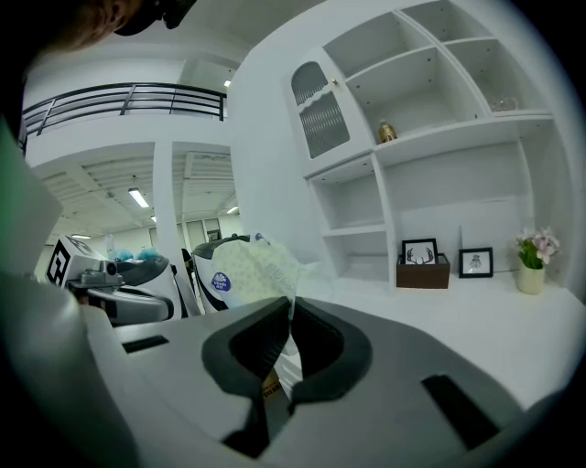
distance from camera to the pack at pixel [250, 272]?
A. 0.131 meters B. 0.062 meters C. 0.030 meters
A.
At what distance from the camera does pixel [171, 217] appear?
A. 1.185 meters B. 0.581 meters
A.
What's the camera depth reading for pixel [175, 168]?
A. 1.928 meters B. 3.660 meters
A.
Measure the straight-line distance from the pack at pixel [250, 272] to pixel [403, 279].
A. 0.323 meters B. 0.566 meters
B.
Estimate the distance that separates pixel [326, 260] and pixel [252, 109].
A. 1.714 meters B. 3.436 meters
A.
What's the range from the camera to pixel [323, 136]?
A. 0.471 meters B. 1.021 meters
A.
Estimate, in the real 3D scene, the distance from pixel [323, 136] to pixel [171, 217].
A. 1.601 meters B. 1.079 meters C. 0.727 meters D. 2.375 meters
A.
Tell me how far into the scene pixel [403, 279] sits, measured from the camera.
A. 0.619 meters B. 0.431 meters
B.
